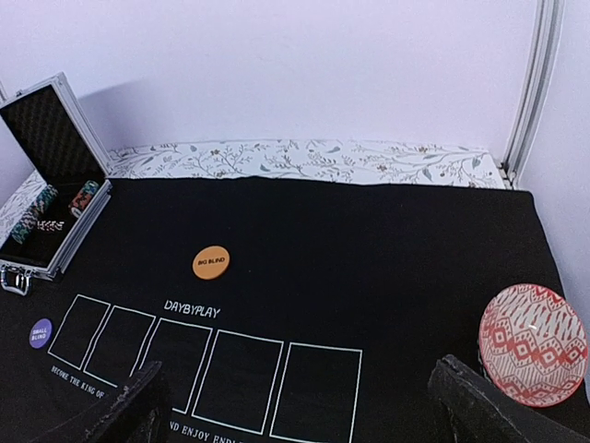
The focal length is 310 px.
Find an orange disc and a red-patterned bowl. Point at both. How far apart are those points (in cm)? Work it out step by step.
Orange disc: pixel (210, 262), depth ≈ 37.2 cm
Red-patterned bowl: pixel (533, 343), depth ≈ 23.2 cm
Offset across the image ≈ 34.5 cm
Depth offset = 37.2 - 23.2 = 14.0 cm
Distance = √(offset across the image² + depth offset²) = √(34.5² + 14.0²) = 37.2 cm
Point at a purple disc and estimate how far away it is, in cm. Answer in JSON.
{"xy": [41, 332], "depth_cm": 31.2}
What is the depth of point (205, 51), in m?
0.452
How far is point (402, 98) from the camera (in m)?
0.453
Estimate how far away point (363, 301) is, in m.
0.313
